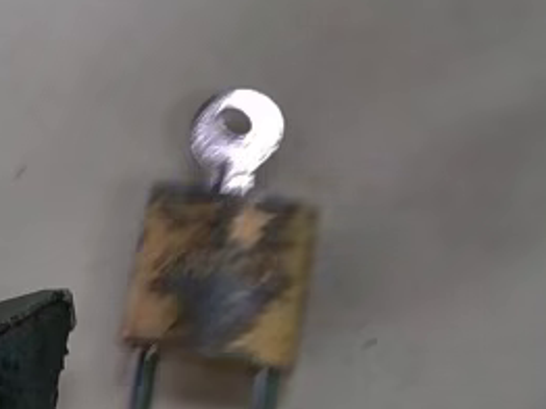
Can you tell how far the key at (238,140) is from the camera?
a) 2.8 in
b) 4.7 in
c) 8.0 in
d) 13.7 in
b) 4.7 in
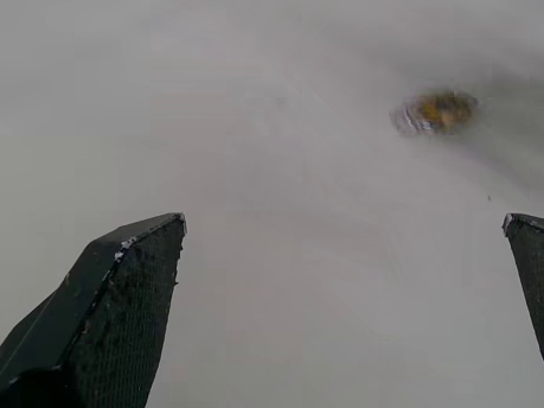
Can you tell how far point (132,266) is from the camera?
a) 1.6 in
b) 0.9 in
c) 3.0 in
c) 3.0 in
